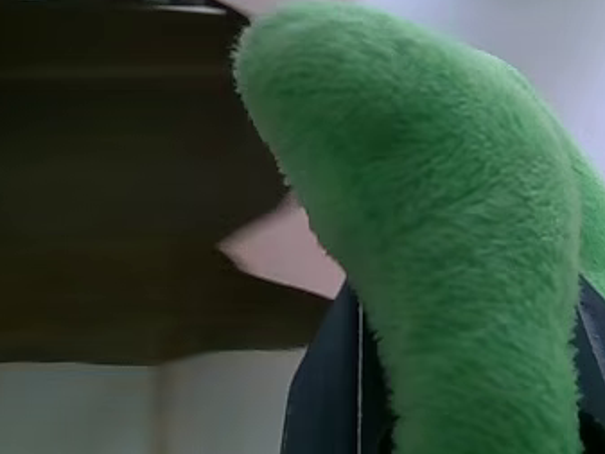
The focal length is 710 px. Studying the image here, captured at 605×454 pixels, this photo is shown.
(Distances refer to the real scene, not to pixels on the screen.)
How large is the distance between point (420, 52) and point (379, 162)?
13 millimetres

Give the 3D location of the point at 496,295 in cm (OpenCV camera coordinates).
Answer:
(1.7, 0.6, 6.2)

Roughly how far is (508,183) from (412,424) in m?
0.024

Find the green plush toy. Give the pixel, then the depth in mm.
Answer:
[455, 259], 64 mm

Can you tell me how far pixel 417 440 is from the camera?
62 mm

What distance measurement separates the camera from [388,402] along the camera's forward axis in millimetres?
67

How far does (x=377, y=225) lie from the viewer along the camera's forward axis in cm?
7.0

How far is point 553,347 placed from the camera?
6.2 centimetres

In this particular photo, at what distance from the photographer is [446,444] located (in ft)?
0.198

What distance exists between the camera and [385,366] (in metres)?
0.068

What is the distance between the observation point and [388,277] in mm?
69

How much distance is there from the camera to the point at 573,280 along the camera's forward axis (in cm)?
6.7

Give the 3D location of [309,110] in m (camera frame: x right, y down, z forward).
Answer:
(0.001, -0.012, 0.073)

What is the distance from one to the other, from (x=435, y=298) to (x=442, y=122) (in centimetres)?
1.8
